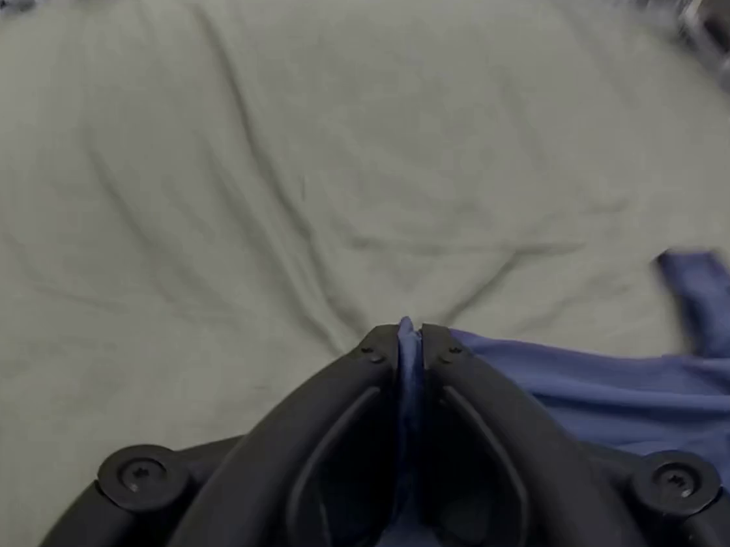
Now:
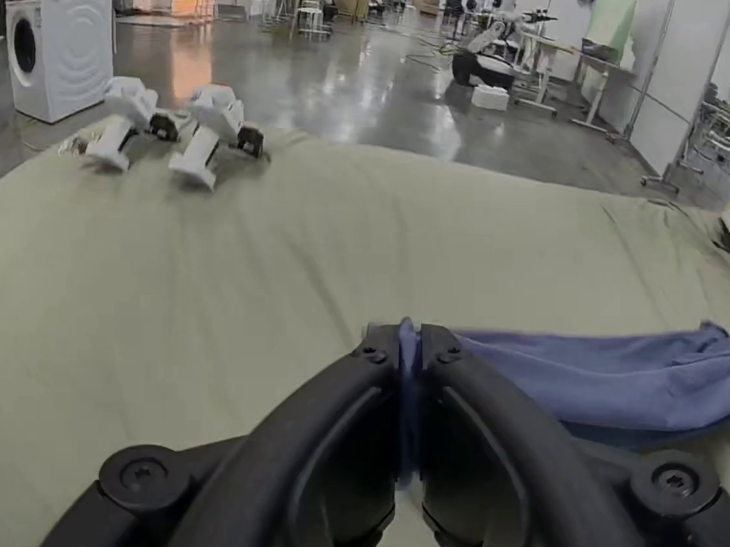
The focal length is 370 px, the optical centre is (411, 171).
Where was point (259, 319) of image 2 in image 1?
[139, 55]
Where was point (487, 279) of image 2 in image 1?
[396, 8]
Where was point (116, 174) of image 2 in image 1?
[33, 7]
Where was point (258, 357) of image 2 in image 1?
[130, 82]
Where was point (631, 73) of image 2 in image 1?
out of view
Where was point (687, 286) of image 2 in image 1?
[640, 50]
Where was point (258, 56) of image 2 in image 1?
out of view
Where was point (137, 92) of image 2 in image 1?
out of view
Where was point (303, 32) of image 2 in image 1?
out of view
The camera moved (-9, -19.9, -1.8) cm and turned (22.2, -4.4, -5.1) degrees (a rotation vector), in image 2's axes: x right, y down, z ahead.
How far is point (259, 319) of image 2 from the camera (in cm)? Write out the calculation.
Match in image 1: (139, 55)
Lens distortion: too large to triangulate
Depth ≈ 40.8 cm
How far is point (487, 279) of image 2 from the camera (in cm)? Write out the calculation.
Match in image 1: (396, 8)
Lens distortion: too large to triangulate
Depth ≈ 56.2 cm
